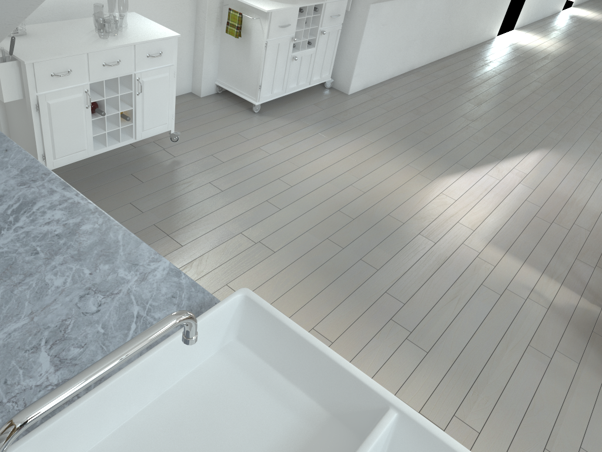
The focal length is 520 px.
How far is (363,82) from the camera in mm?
5485

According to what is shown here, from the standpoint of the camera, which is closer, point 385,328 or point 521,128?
point 385,328

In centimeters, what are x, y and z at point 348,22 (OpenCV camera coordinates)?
(46, -182, 506)

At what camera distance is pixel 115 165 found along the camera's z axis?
3598 millimetres

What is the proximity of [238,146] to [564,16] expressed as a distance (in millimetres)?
9669

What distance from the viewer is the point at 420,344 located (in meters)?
2.76

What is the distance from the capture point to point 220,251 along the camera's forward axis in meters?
3.08

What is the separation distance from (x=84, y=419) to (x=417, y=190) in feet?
10.8

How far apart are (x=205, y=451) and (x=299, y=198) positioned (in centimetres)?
257

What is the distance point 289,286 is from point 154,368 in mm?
1722

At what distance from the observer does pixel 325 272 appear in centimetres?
309

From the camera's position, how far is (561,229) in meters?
3.95

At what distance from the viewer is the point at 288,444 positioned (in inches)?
48.9

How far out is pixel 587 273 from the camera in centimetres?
355

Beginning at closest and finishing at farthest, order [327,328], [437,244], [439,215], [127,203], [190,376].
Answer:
1. [190,376]
2. [327,328]
3. [127,203]
4. [437,244]
5. [439,215]

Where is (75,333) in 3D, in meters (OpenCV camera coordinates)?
(-0.56, 0.30, 1.28)

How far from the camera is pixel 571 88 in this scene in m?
6.88

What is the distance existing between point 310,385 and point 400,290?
1.82 meters

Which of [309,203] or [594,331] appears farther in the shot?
[309,203]

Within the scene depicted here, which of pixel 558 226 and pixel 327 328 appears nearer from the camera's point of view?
pixel 327 328

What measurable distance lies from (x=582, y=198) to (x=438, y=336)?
7.96ft

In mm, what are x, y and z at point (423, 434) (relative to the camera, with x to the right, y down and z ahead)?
(280, 511, 1189)

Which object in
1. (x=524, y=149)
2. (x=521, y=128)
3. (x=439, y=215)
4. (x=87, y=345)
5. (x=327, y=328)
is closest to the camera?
(x=87, y=345)
